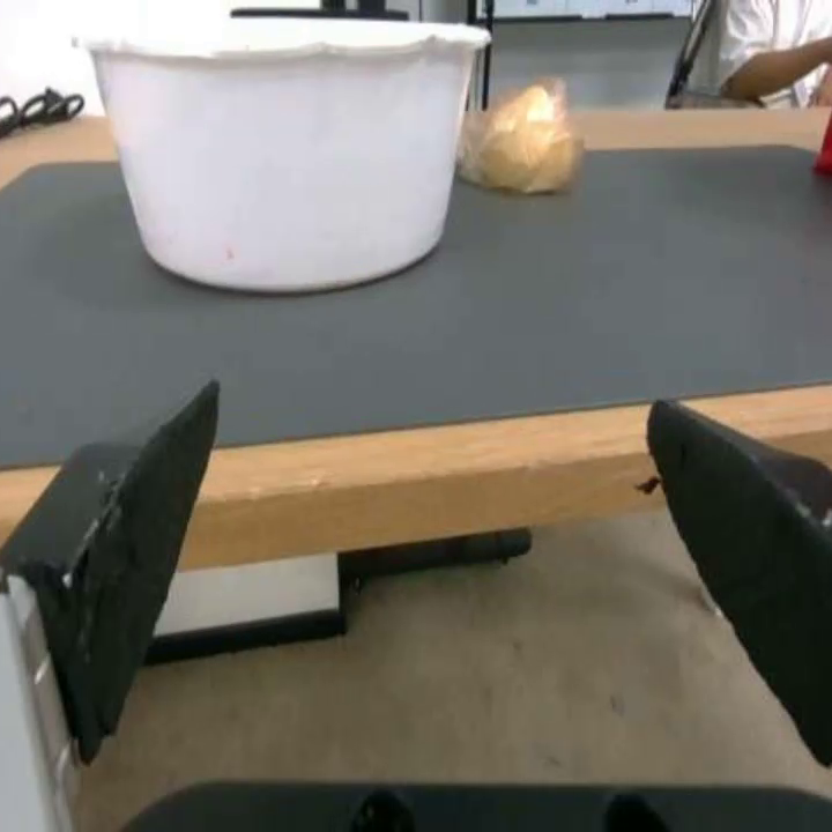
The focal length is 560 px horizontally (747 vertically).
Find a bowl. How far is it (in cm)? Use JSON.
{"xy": [284, 151], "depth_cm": 26.4}
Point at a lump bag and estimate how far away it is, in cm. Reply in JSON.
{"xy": [522, 142], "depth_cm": 44.3}
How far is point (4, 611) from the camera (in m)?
0.073
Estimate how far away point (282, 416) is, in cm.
22.8
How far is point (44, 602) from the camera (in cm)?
7.7
